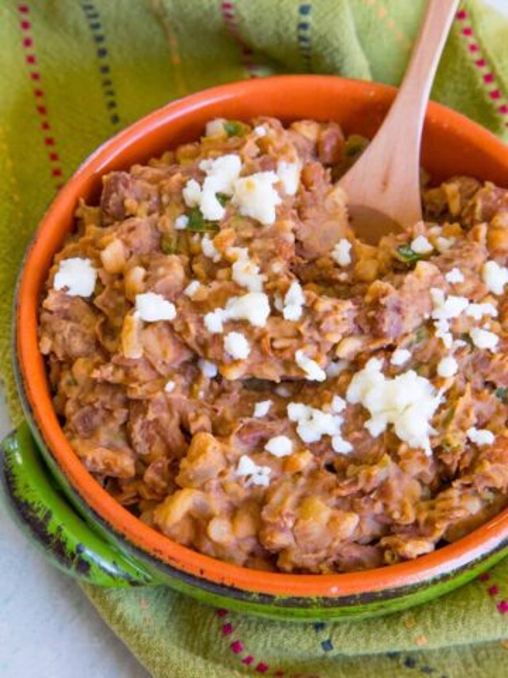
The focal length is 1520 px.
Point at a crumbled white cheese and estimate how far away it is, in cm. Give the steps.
Pixel: (395, 403)
Edge pixels: (354, 375), (433, 431)
Span in pixels = √((433 - 354)² + (431 - 375)²) = 97 px
Physical span ≈ 2.9 cm
Distance = focal length × physical span / span in pixels = 1520 × 2.9 / 97 = 45.4 cm
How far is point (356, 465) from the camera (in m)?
0.455
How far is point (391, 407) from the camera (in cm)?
45.1
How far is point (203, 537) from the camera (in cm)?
45.1
